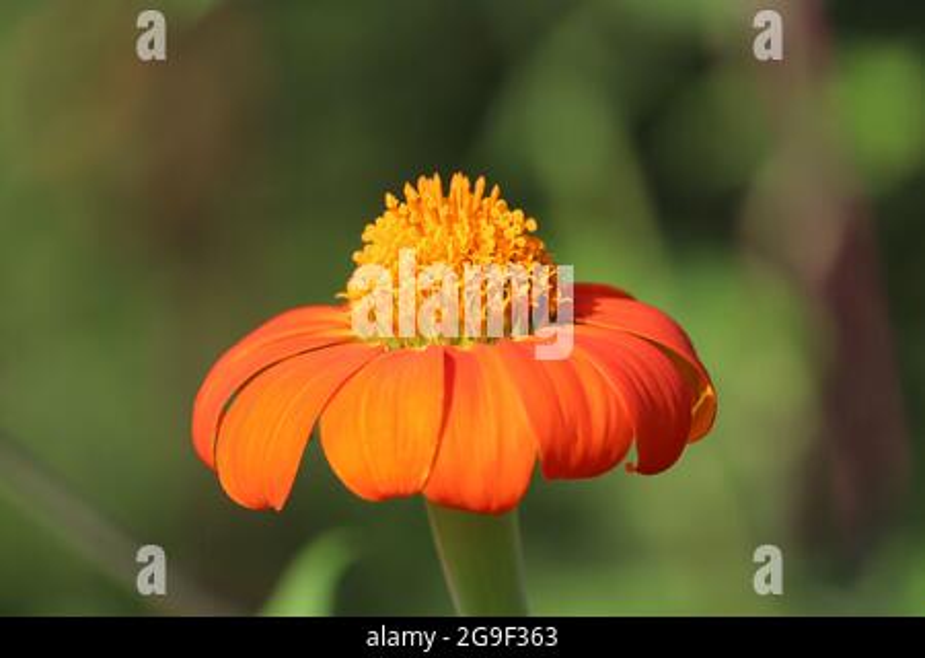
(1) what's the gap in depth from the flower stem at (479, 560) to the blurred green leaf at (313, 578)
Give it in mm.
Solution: 49
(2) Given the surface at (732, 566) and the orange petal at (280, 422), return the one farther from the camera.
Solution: surface at (732, 566)
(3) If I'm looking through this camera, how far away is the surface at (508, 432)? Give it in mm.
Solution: 215
